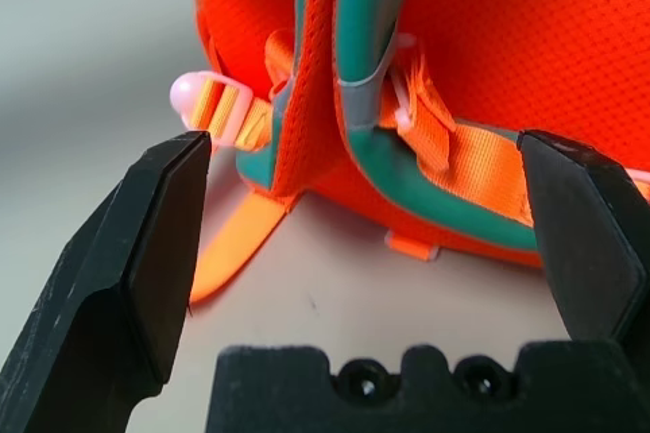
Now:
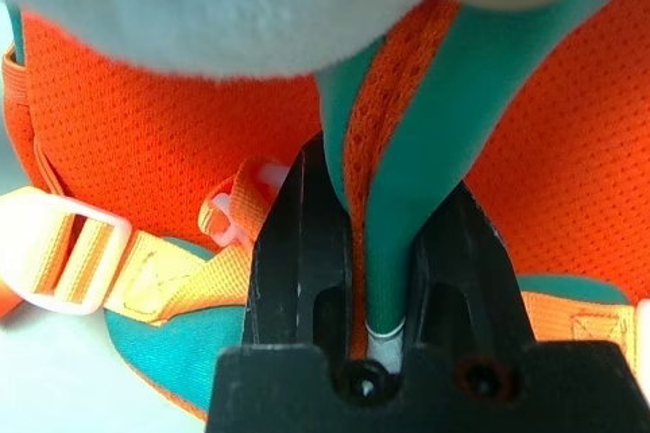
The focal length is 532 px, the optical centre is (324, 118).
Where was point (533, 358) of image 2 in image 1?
on the gripper
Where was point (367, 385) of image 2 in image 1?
on the gripper
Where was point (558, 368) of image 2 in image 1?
on the gripper
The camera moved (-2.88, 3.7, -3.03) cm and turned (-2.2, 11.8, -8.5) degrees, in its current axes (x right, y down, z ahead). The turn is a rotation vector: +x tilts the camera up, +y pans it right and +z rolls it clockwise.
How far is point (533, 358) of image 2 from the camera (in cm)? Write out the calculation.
Same point in image 1: it moves with the camera, so can't triangulate
Depth ≈ 6.4 cm
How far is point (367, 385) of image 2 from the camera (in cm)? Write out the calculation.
Same point in image 1: it moves with the camera, so can't triangulate
Depth ≈ 6.4 cm
